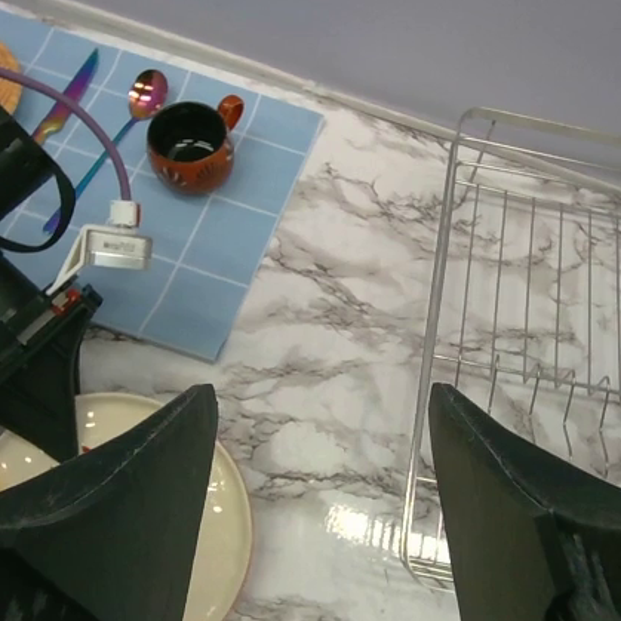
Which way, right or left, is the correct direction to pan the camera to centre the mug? Left.
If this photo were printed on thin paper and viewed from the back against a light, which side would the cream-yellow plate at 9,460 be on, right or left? Right.
